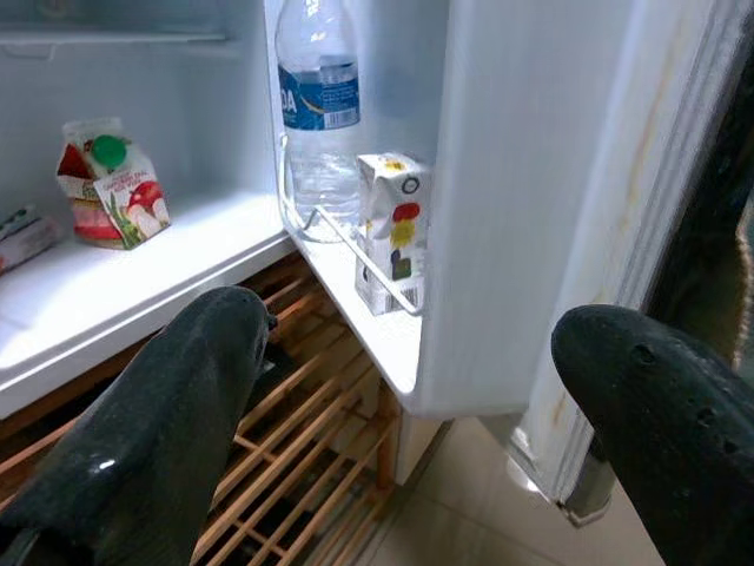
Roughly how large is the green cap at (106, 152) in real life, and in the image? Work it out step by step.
True size ≈ 2.9 cm
Edges: (98, 161), (120, 139)
Size in pixels = √((120 - 98)² + (161 - 139)²) = 31 px
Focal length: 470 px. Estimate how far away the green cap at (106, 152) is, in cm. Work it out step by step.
Distance from the camera = focal length · true size / size in pixels = 470 · 2.9 / 31 = 44.0 cm
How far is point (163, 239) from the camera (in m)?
0.48
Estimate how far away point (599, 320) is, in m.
0.09
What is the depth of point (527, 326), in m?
0.23
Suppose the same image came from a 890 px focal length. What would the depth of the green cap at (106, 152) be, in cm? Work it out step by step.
Distance from the camera = focal length · true size / size in pixels = 890 · 2.9 / 31 = 83.3 cm
